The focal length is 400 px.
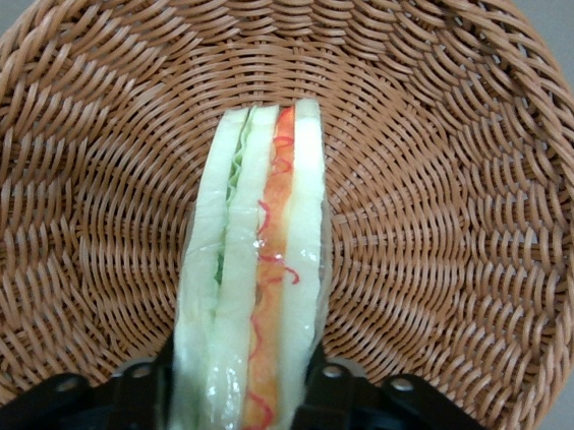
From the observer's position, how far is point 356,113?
0.204 meters

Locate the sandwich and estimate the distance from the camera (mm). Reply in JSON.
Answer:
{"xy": [255, 289], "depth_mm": 130}

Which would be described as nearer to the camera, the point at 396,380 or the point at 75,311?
the point at 396,380

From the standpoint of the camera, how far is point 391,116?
20.6 centimetres

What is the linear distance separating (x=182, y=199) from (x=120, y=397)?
0.411 ft

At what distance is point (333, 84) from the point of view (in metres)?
0.203

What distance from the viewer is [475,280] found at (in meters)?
0.216

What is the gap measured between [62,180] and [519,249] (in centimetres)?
23.4

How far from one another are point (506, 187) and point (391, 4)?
0.103m

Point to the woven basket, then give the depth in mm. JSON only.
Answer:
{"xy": [439, 167], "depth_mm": 209}

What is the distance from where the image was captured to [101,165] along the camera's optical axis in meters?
0.208

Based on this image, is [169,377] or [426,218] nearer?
[169,377]

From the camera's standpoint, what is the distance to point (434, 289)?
0.721ft

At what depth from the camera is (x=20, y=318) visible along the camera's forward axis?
0.635ft

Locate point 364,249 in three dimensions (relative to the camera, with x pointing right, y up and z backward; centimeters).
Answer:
(4.3, -1.9, -21.8)

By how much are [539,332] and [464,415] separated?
0.116 meters

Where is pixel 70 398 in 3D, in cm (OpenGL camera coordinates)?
(-5.7, -4.9, -10.3)

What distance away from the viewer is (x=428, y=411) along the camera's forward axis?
0.098 m
